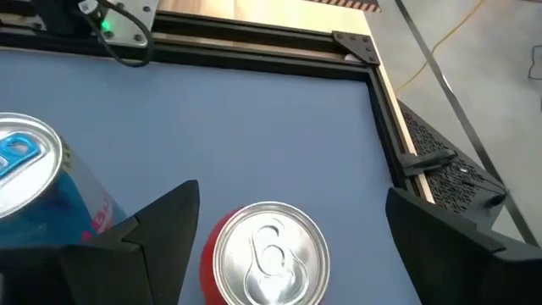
Work out how far the surface at column 212, row 186 is from the surface at column 500, row 56. Give it in meters. Tell me briefly.
=> Estimated: 2.581 metres.
Does the red can at column 267, row 252 fall at a range of less than 0.06 metres from the camera? Return a boolean.
=> False
What's the camera's distance to the surface at column 212, row 186? Give it in meters. Answer in a sentence.
=> Its depth is about 0.259 metres.
In this image, which is closer: the surface at column 240, row 38 or the surface at column 409, row 81? Answer in a sentence.
=> The surface at column 240, row 38 is closer.
Can you tell how far the surface at column 500, row 56 is from the camera? Give it in meters. Answer in a sentence.
=> It's 2.012 metres away.
